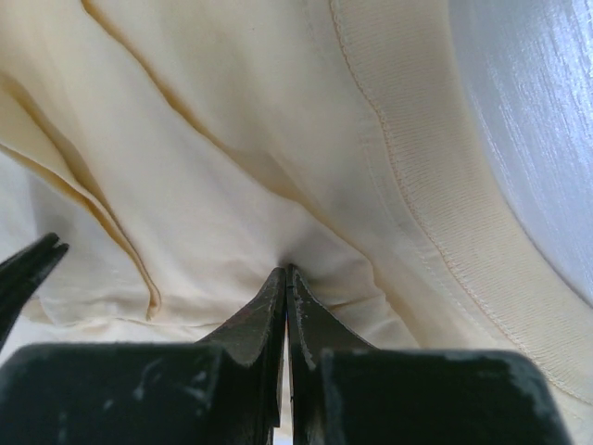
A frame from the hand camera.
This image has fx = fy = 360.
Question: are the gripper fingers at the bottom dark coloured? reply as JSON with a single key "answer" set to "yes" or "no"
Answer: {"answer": "yes"}

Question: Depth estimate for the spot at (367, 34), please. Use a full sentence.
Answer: The spot at (367, 34) has a depth from the camera of 3.6 inches.

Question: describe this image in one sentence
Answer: A close-up of wrinkled, pale cream fabric with a stitched edge, with black gripper fingers at the bottom and a smooth blue-grey area at the top right.

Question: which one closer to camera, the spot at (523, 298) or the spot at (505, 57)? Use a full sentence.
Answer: The nearer to the camera, of the spot at (523, 298) and the spot at (505, 57), is the spot at (505, 57).

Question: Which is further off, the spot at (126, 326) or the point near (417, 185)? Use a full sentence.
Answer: When the spot at (126, 326) and the point near (417, 185) are compared by camera distance, the farther is the spot at (126, 326).

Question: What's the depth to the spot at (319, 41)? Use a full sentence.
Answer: The z-distance from the camera to the spot at (319, 41) is 3.9 inches.

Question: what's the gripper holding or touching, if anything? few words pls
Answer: cream-coloured fabric

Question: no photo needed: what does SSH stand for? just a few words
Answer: Secure Shell

